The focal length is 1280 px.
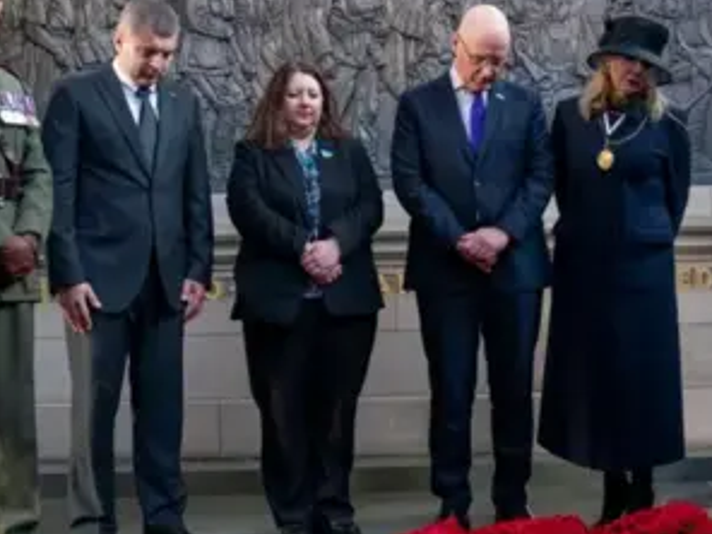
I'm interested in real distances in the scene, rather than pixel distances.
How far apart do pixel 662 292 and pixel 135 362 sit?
5.73 ft

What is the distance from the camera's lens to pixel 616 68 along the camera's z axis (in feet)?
14.0

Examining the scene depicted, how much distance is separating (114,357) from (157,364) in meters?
0.15

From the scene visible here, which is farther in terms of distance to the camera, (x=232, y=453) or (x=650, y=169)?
(x=232, y=453)

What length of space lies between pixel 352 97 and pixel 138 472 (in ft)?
8.13

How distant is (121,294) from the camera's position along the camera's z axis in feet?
13.6

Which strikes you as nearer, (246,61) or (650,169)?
(650,169)

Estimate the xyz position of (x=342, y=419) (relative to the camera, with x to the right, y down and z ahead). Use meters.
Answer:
(-0.04, 0.53, 4.49)

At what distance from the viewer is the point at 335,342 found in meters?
4.47

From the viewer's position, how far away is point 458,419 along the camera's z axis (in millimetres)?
4336

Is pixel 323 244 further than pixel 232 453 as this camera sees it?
No

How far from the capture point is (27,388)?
3.78 m

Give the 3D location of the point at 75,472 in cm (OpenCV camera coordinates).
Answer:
(-86, 63, 405)

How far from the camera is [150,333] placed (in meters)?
4.24

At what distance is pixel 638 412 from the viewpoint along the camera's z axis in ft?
13.5

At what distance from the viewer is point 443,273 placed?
436 cm

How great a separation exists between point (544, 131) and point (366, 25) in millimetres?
1918

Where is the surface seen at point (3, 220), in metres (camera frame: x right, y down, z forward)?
(-0.98, -0.13, 3.71)

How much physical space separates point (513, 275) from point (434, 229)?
31cm

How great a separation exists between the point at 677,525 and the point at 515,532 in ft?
1.46

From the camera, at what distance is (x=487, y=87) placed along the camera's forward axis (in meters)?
4.48
